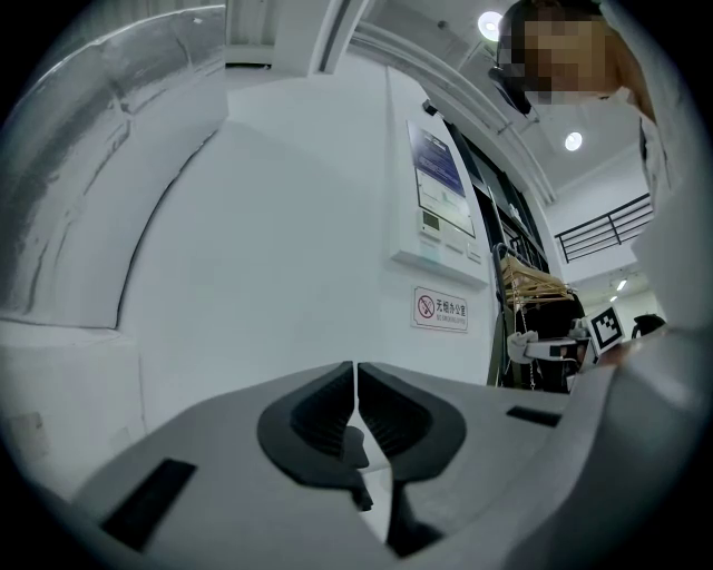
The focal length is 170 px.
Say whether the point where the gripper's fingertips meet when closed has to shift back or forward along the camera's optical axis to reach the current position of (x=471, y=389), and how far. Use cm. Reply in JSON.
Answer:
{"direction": "back", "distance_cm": 5.7}

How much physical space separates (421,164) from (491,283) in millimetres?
564

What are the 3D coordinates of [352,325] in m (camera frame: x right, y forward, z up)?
(-0.004, 0.363, -0.098)

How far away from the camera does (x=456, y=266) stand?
47.7cm

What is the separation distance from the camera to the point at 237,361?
10.12 inches

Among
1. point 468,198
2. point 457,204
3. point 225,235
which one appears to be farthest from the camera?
point 468,198

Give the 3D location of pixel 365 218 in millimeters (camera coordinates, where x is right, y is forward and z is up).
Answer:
(32, 451, 176)

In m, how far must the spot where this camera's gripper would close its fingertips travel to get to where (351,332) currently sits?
0.255

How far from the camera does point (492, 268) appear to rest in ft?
1.934

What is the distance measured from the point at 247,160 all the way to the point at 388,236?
17.77 inches

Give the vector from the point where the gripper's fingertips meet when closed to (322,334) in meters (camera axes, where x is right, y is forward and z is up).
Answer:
(-0.073, 0.223, -0.056)

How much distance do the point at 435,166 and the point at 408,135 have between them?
0.707 feet

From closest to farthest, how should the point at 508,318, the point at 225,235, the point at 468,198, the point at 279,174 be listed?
1. the point at 225,235
2. the point at 279,174
3. the point at 508,318
4. the point at 468,198

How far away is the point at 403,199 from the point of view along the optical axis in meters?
0.470

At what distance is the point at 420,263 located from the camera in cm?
45.9

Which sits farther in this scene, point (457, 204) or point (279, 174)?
point (457, 204)

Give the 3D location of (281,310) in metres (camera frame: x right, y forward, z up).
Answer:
(-0.144, 0.314, -0.057)

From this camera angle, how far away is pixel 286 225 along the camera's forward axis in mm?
360

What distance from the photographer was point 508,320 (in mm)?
477

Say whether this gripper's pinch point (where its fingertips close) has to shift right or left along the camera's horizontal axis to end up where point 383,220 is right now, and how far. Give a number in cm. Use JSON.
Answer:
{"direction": "right", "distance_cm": 7.9}

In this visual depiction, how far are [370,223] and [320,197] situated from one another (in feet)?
0.502

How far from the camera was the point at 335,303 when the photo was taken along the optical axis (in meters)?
0.361

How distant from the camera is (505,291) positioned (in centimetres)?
52.2

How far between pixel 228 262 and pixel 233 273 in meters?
0.026

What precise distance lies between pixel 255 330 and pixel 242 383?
0.347ft

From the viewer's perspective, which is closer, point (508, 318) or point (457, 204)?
point (508, 318)
